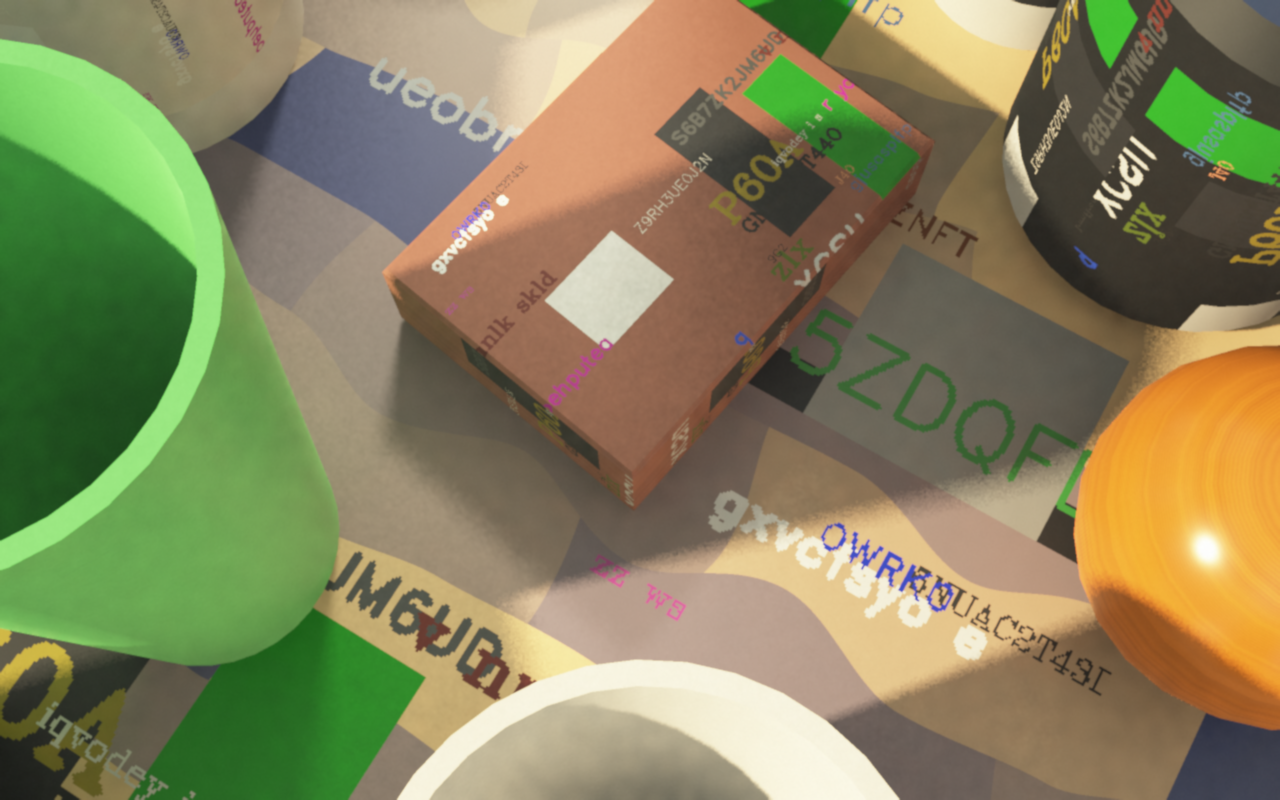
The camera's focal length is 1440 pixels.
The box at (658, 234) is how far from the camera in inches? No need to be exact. 10in.
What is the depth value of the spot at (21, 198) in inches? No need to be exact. Its depth is about 8in.
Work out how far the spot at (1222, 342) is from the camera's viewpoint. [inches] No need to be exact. Roughly 11in from the viewpoint.
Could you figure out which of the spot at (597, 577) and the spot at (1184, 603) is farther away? The spot at (597, 577) sits farther back.
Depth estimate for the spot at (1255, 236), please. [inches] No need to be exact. The camera is 9in from the spot at (1255, 236).
